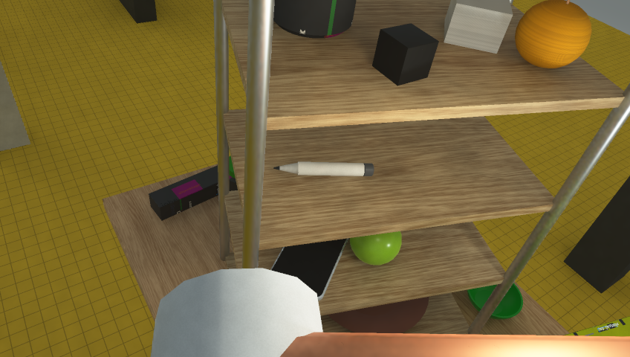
From the camera's point of view, is the marker seen at (328,169) more than 110 centimeters away? Return a boolean. False
What's the depth of the block seen at (477,24) in this frame in centimetres? 46.7 centimeters.
Guess how far the box seen at (185,193) is from the lens. I need it in centimetres. 85.6 centimeters.
From where the camera sits, does point (207,198) lie nearer than the cube seen at (404,53)? Return a boolean. False
Is it the case that point (458,309) is closer to the camera than point (16,245)? Return a boolean. True
